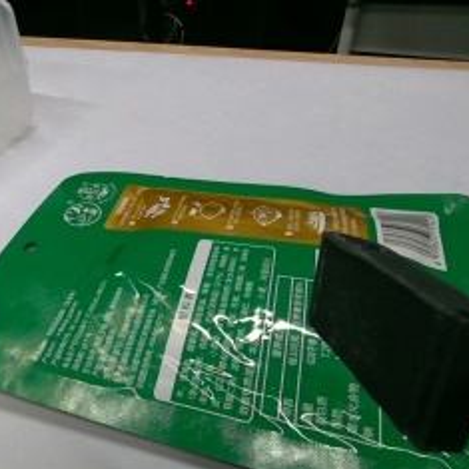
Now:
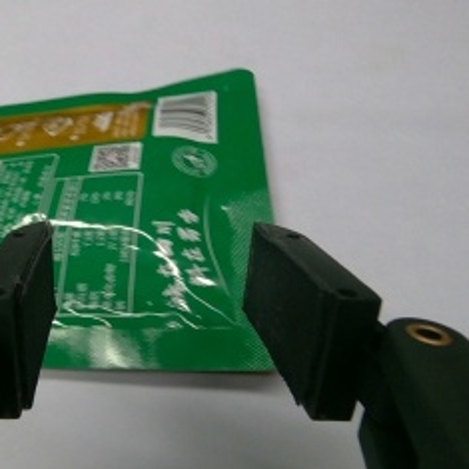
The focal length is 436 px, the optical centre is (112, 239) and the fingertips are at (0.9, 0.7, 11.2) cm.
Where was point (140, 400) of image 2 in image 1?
out of view
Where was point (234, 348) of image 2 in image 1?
out of view
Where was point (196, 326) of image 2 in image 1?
out of view
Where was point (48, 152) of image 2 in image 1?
[263, 243]
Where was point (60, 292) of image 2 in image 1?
[297, 400]
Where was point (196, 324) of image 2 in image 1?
out of view
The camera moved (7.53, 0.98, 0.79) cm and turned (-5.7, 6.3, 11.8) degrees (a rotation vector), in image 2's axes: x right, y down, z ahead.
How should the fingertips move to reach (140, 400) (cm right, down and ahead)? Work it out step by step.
Same point in image 1: out of view, so can't triangulate
Depth by eye ≈ 13.5 cm
Right of the camera = (x - centre x) × depth / focal length = (140 - 112) × 13.5 / 436 = 0.9 cm
Down from the camera = (y - centre y) × depth / focal length = (400 - 239) × 13.5 / 436 = 5.0 cm
From the fingertips = (right, down, depth) - fingertips = (0.9, 5.0, 13.5) - (0.9, 0.7, 11.2) = (0.0, 4.3, 2.3) cm
Between the fingers? no
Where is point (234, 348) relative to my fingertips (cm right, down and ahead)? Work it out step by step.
Same point in image 1: out of view, so can't triangulate
Depth by eye ≈ 13.2 cm
Right of the camera = (x - centre x) × depth / focal length = (234 - 112) × 13.2 / 436 = 3.7 cm
Down from the camera = (y - centre y) × depth / focal length = (348 - 239) × 13.2 / 436 = 3.3 cm
From the fingertips = (right, down, depth) - fingertips = (3.7, 3.3, 13.2) - (0.9, 0.7, 11.2) = (2.8, 2.6, 2.0) cm
Between the fingers? no
